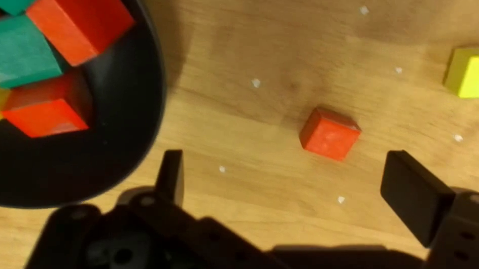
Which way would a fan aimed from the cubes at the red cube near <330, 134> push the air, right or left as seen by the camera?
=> right
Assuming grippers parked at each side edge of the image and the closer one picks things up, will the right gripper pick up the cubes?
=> no
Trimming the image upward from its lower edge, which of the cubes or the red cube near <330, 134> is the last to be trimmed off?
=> the cubes
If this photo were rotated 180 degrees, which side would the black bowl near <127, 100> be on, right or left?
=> right
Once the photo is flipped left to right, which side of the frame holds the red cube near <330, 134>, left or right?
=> left
